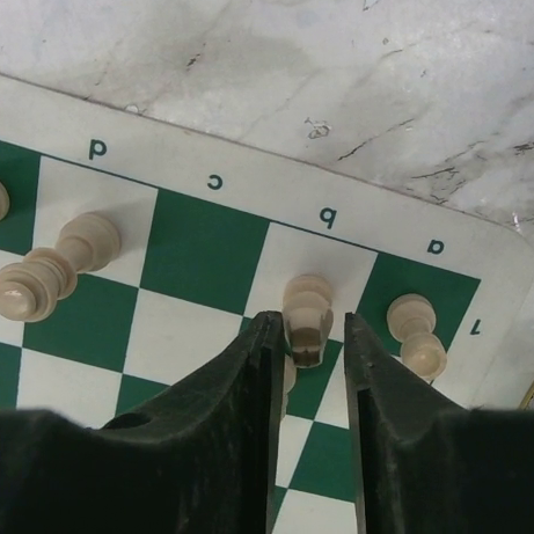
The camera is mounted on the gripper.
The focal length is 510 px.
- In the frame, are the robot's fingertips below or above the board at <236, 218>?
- Below.
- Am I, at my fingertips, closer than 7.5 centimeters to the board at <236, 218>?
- Yes.
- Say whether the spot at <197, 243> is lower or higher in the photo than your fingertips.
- Higher.
